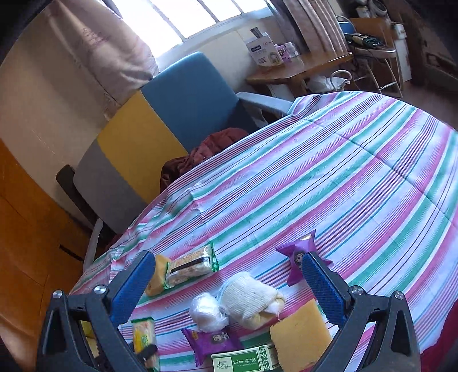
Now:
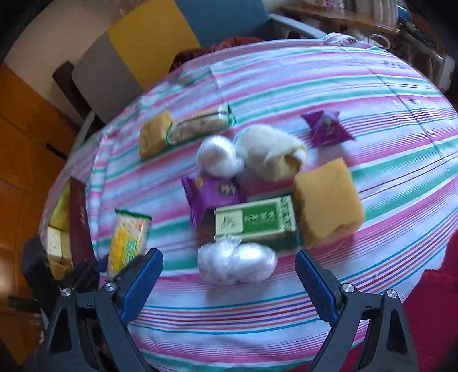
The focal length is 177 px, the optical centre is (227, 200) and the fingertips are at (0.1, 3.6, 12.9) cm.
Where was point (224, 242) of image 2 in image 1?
out of view
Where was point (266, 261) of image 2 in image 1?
out of view
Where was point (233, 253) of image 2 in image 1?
out of view
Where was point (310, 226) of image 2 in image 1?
[283, 369]
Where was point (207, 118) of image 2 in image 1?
[195, 266]
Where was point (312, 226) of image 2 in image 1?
[284, 369]
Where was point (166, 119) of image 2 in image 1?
[162, 263]
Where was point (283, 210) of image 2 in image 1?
[262, 356]
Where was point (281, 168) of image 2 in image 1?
[257, 322]
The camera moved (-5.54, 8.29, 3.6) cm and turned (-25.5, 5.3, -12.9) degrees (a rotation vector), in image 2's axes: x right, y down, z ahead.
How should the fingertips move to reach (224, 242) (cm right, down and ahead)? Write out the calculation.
Match in image 1: out of view, so can't triangulate
Estimated depth ≈ 14.9 cm
Right of the camera = (x - centre x) * depth / focal length = (224 - 227) * 14.9 / 177 = -0.3 cm
Down from the camera = (y - centre y) * depth / focal length = (242 - 200) * 14.9 / 177 = 3.5 cm
Offset = (right, down, depth) - fingertips = (-0.3, 3.5, 14.9) - (0.1, 3.6, 12.9) = (-0.4, -0.1, 2.0) cm
Is that point where the fingertips would close? no
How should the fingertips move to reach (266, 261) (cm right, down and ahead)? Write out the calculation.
Match in image 1: out of view, so can't triangulate
Estimated depth ≈ 13.8 cm
Right of the camera ≈ 3.2 cm
Down from the camera ≈ 5.1 cm
Offset = (right, down, depth) - fingertips = (3.2, 5.1, 13.8) - (0.1, 3.6, 12.9) = (3.1, 1.5, 0.9) cm
Is that point where the fingertips would close? maybe
